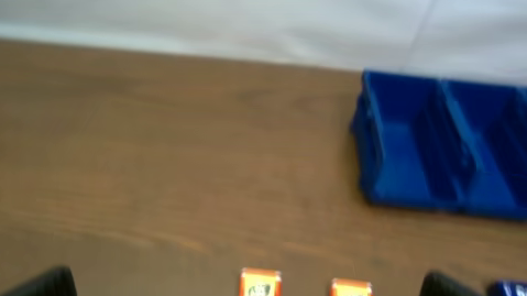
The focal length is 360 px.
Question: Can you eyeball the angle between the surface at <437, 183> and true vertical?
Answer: 2°

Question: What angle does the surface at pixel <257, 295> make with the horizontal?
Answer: 4°

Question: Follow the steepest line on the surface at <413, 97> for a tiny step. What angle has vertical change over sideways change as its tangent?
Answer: 87°

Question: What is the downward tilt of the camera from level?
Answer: 46°

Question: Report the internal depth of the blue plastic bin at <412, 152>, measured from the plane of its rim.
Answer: 0.079 m

